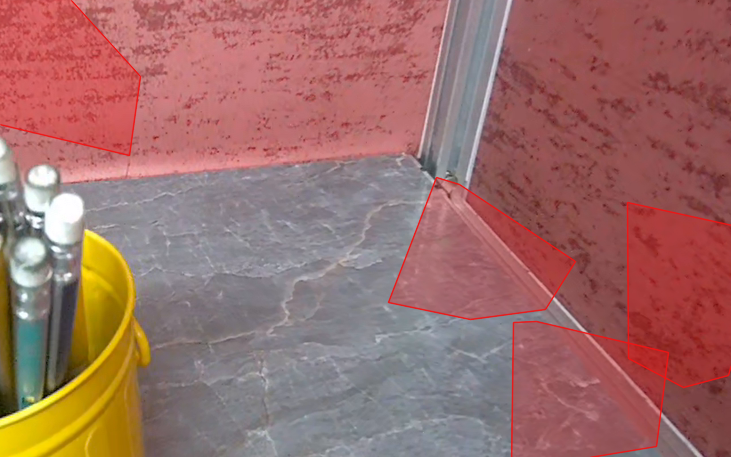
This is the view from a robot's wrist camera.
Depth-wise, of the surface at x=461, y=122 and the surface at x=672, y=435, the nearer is the surface at x=672, y=435.
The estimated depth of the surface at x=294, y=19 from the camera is 48 cm.
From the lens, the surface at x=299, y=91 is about 51 cm away.
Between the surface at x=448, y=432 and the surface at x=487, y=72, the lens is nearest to the surface at x=448, y=432.
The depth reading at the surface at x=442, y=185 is 57 cm.
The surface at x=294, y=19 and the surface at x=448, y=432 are 31 cm apart.
